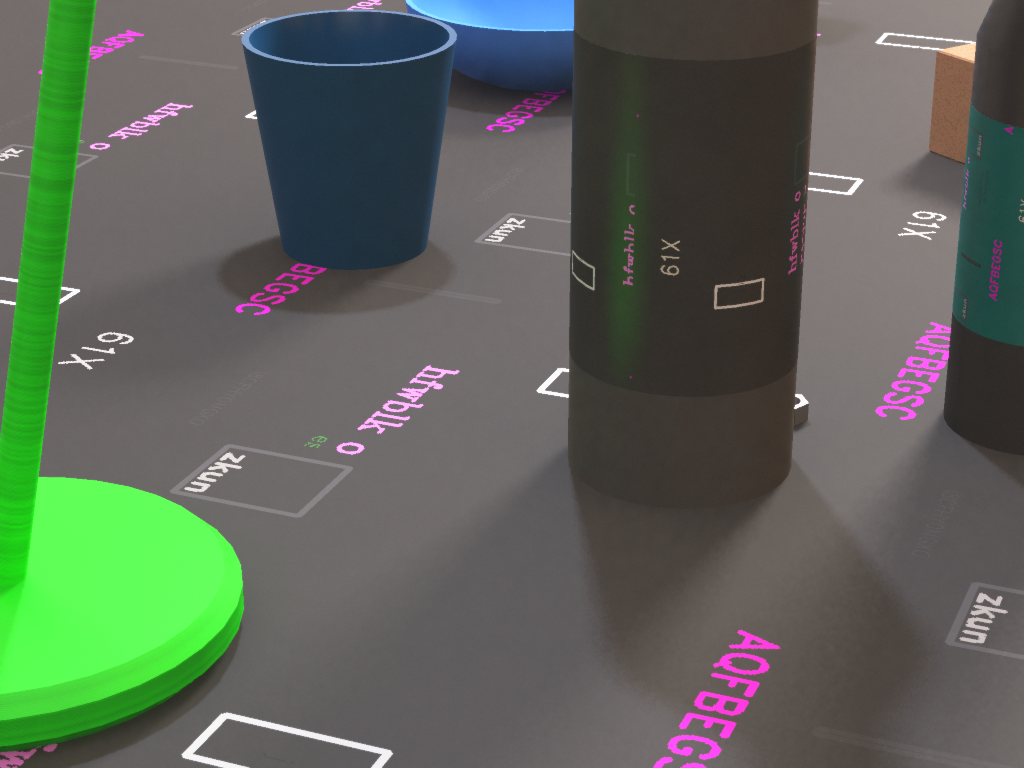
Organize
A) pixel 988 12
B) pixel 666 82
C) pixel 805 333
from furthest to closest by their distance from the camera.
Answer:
pixel 805 333
pixel 988 12
pixel 666 82

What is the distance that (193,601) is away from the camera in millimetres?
641

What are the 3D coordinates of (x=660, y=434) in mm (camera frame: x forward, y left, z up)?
(725, -48, -16)

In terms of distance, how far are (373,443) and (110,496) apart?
110 mm

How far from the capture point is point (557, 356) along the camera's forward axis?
2.787 feet

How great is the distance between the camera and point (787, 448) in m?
0.750

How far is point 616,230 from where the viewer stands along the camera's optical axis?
2.312ft

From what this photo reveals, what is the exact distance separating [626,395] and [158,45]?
23.78 inches

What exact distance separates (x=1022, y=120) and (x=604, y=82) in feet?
0.466

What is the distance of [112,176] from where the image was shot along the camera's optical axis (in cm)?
104.1

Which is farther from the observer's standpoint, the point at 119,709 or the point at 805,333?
the point at 805,333

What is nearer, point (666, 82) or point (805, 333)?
point (666, 82)

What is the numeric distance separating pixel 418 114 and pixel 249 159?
17.9cm

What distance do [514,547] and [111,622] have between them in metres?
0.139

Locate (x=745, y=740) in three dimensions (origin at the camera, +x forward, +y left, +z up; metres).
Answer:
(0.609, -0.063, -0.096)

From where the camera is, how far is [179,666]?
0.620m

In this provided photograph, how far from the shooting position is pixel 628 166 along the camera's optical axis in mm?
694

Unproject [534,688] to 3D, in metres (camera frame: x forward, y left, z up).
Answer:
(0.633, -0.006, -0.085)

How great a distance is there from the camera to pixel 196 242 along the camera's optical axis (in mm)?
961

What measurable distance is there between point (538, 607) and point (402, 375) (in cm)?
17.9

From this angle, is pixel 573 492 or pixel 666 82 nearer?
pixel 666 82

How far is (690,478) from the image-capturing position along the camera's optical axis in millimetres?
730

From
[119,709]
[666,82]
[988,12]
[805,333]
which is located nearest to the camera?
[119,709]
